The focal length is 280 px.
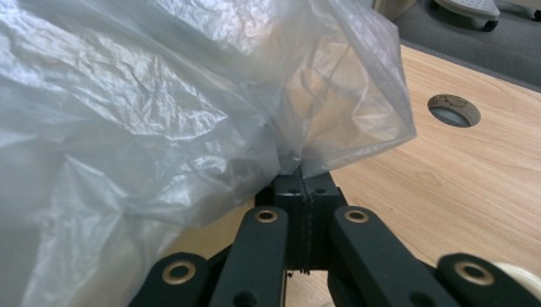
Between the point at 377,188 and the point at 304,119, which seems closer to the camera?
the point at 304,119

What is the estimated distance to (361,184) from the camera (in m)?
0.228

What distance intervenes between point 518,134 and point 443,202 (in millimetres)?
120

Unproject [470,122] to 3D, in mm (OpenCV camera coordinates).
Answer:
(198, -31, 272)

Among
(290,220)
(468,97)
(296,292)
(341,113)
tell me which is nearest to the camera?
(290,220)

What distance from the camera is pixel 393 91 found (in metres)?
0.111

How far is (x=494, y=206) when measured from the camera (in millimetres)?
213

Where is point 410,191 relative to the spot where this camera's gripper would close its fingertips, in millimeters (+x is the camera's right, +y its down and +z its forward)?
(105, 24, 111)

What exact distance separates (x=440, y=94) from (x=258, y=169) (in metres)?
0.288

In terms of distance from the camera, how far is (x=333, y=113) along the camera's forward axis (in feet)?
0.343

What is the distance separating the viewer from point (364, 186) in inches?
8.94

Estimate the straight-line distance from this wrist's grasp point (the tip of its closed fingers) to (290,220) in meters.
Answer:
0.034

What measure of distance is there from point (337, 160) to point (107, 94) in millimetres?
83

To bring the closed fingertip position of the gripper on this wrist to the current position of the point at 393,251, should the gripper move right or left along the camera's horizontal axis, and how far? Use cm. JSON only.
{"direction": "right", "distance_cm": 1.7}

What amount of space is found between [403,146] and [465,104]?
0.325ft

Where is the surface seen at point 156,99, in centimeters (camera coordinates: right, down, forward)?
(-3.8, -1.8, 9.2)

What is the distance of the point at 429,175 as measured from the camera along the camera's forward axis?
0.761 ft

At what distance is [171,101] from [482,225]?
0.232 m

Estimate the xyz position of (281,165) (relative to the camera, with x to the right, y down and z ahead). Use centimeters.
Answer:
(0.4, 0.4, 9.5)

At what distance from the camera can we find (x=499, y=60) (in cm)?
132.0

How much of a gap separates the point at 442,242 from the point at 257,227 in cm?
18.7

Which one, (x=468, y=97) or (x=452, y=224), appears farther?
(x=468, y=97)

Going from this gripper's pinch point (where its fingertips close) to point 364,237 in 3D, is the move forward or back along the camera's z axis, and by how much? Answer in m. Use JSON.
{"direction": "back", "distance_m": 0.050}

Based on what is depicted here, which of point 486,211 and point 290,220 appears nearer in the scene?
point 290,220

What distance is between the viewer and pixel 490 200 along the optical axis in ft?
0.712

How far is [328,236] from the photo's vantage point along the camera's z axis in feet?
0.258

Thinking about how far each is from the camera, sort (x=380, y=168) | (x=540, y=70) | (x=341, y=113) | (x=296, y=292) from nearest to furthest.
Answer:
(x=341, y=113)
(x=296, y=292)
(x=380, y=168)
(x=540, y=70)
